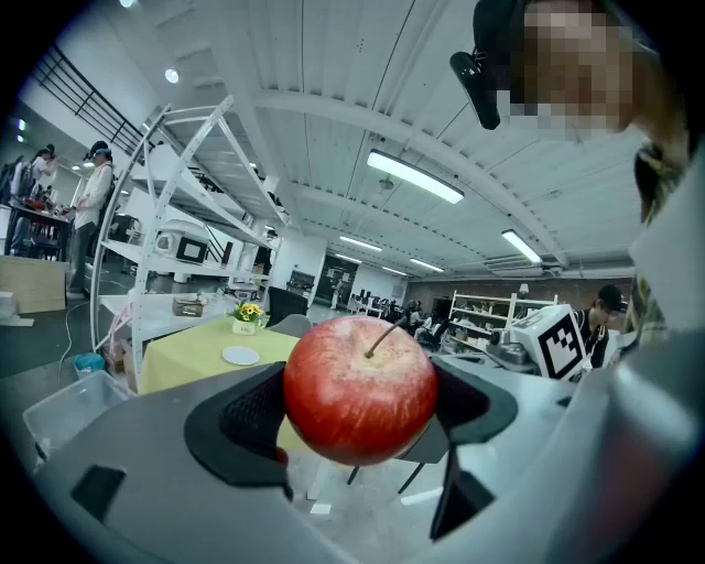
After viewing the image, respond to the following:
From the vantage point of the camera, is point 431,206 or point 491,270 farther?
point 491,270

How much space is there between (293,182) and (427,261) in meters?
4.447

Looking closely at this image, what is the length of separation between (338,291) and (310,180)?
4037 mm

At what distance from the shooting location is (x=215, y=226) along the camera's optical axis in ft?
4.942

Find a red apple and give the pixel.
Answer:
(361, 384)

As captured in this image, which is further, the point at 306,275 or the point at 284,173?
the point at 306,275

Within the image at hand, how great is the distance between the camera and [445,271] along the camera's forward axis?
17.483ft

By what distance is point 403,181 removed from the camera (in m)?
2.219

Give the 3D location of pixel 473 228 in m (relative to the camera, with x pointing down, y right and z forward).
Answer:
(-1.002, 2.275, 2.734)

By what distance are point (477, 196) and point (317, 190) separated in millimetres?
2828

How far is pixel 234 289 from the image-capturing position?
198.4cm

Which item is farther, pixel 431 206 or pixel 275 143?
pixel 431 206

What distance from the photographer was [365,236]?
5047 mm

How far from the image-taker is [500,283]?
143.56 inches

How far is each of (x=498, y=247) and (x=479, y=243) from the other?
0.427m

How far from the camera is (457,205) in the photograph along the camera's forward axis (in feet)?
7.559

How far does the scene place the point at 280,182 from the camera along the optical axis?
269.7 cm

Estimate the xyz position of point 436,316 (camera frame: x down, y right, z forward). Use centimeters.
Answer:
(116.3, 260.3, 491.9)
